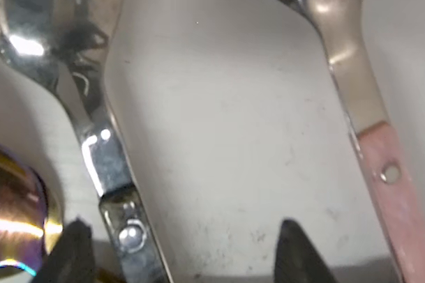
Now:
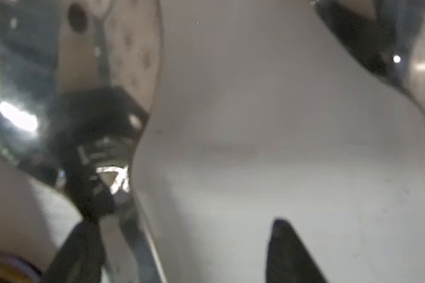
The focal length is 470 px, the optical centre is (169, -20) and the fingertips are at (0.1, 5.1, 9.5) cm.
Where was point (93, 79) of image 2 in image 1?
[75, 19]
